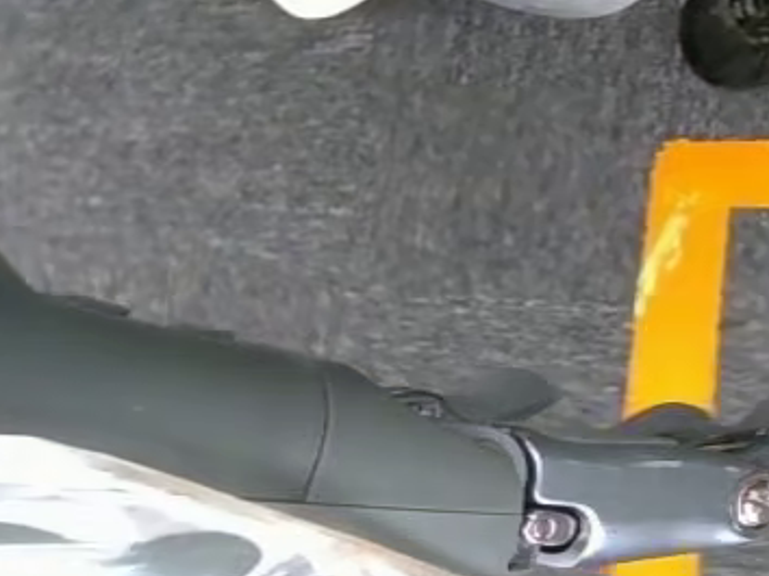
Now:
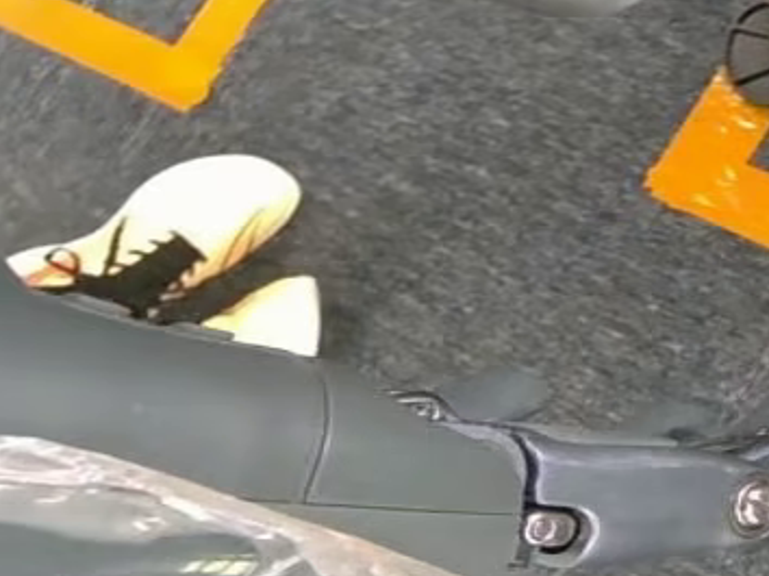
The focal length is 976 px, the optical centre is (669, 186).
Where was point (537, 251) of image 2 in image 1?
[524, 260]
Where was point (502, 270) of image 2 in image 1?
[491, 284]
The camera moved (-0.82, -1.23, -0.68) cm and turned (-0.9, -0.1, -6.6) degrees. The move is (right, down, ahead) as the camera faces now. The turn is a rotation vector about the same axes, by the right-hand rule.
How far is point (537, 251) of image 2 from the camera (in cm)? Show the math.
Match in image 1: (524, 260)
Lens distortion: small
With the camera's turn undone = (524, 260) rotated by (0.9, 0.1, 6.6) degrees = (519, 228)
Parallax in y = 228 − 251 = -23 px
Pixels from centre = 228 − 186 = 42 px
Depth = (focal length × move down − pixels from centre × move ahead) ÷ parallax = (976 × (-1.23) − 42 × (-0.68)) ÷ (-23) = (-1200.48 − (-28.56)) ÷ (-23) = -1171.92 ÷ (-23) = 51.0 cm
